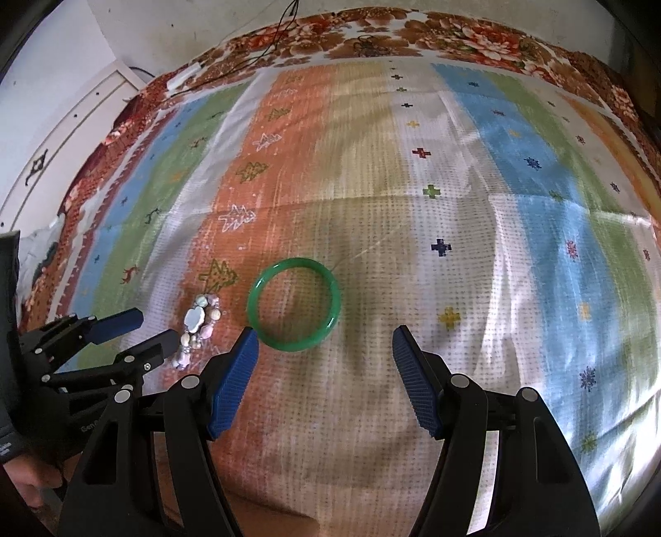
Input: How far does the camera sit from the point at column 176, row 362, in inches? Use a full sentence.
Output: The depth of the point at column 176, row 362 is 7.0 in.
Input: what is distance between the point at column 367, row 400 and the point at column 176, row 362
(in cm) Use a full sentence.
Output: The vector from the point at column 367, row 400 to the point at column 176, row 362 has a length of 15.9 cm.
